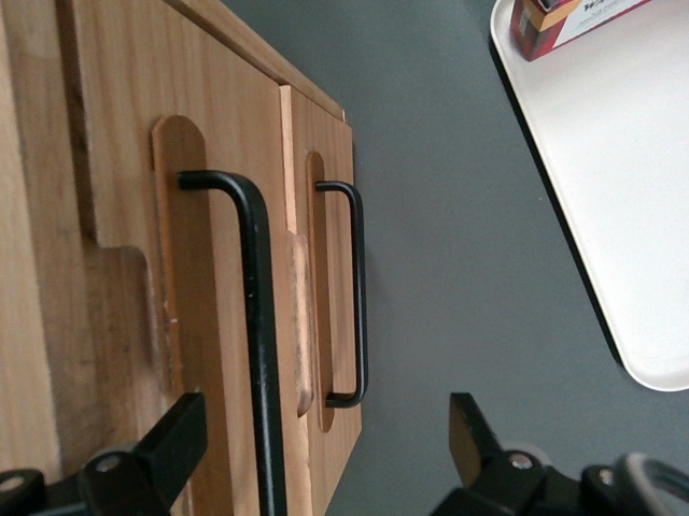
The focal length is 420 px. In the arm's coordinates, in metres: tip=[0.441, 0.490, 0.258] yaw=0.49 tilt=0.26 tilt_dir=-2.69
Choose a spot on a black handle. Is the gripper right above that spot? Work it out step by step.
Black handle: at (338, 400)
Spot straight below the gripper: (411, 278)
Offset right in the image ≈ -0.039 m
Offset up in the image ≈ -0.071 m
Image right, in the arm's axes = (cos(yaw), sin(yaw)) = (cos(0.49), sin(0.49)) = (0.882, 0.471)
Image up, in the arm's axes = (-sin(yaw), cos(yaw)) = (-0.471, 0.882)
Move = offset right × image right + offset up × image up = -0.039 × (0.882, 0.471) + (-0.071) × (-0.471, 0.882) = (-0.001, -0.081) m
New position = tip + move = (0.441, 0.490) + (-0.001, -0.081) = (0.440, 0.409) m
Distance to move = √((-0.001)² + (-0.081)²) = 0.081 m
Lined up (within 0.02 m)? 0.081 ≥ 0.02, so no
